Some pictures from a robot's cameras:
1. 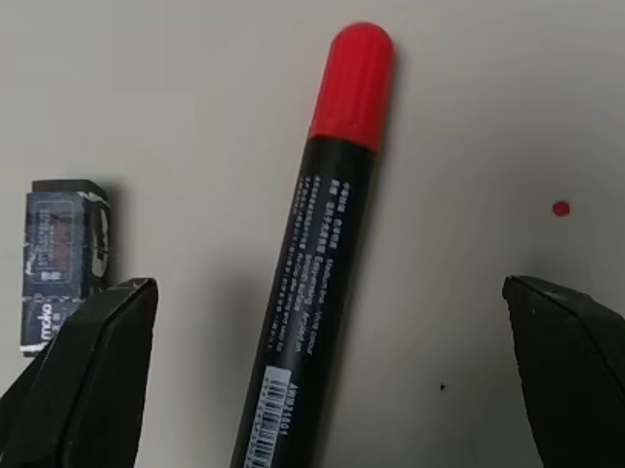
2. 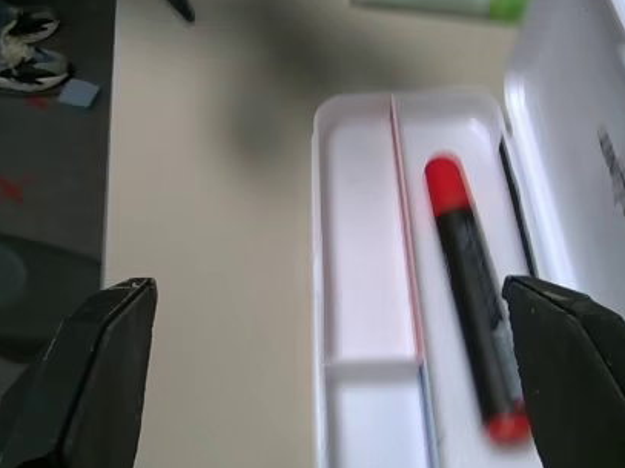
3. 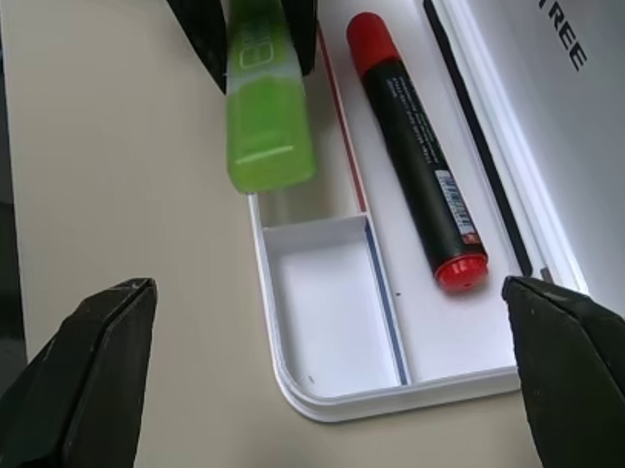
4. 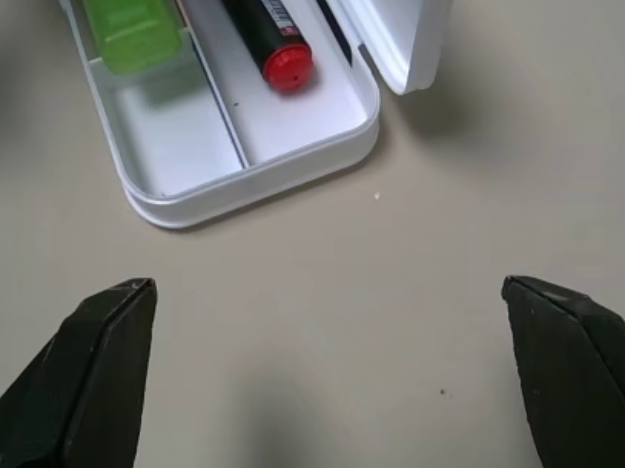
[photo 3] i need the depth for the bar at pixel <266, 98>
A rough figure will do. About 19 cm
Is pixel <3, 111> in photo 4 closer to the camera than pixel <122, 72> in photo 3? Yes
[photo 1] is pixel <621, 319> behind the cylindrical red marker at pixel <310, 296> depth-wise No
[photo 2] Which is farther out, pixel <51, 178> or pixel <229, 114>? Pixel <51, 178>
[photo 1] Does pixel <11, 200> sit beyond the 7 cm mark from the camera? Yes
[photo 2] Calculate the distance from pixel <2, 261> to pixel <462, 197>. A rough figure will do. About 33 cm
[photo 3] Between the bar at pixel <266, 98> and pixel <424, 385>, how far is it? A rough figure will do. About 10 cm
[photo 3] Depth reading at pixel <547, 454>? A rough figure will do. About 10 cm
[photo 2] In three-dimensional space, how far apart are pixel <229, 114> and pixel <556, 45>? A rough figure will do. About 15 cm
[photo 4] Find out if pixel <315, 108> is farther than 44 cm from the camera No
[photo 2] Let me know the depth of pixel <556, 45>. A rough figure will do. About 24 cm
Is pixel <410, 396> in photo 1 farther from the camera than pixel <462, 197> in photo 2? No
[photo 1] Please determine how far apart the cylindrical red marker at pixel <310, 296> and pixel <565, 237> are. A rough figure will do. About 7 cm
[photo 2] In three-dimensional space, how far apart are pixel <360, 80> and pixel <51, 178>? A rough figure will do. About 110 cm
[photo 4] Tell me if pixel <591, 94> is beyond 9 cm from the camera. Yes
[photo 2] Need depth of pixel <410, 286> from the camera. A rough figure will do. About 24 cm
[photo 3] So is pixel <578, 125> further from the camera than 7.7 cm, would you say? Yes
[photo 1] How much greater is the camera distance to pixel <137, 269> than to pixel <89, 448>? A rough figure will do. About 7 cm
